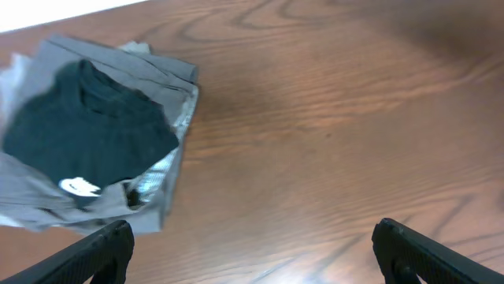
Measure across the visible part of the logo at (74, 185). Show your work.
Real size ≈ 4.1 cm
Endpoints: (60, 181), (95, 191)
Size in the image = √((95 - 60)² + (191 - 181)²) = 36 px
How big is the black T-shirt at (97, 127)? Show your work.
Real size ≈ 15.1 cm
Endpoints: (56, 184), (127, 88)
Size in the image = √((127 - 56)² + (184 - 88)²) = 119 px
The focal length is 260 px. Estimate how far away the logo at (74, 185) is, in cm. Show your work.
Depth = focal length · real size / size in the image = 260 · 4.1 / 36 = 29.6 cm
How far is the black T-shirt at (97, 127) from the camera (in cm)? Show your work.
Depth = focal length · real size / size in the image = 260 · 15.1 / 119 = 33.0 cm
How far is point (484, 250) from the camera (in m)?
0.387
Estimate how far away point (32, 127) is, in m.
0.323
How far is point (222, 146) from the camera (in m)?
0.427
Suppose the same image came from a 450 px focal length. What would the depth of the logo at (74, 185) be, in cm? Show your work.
Depth = focal length · real size / size in the image = 450 · 4.1 / 36 = 51.2 cm
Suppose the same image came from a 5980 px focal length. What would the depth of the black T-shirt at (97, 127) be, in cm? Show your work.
Depth = focal length · real size / size in the image = 5980 · 15.1 / 119 = 758.8 cm
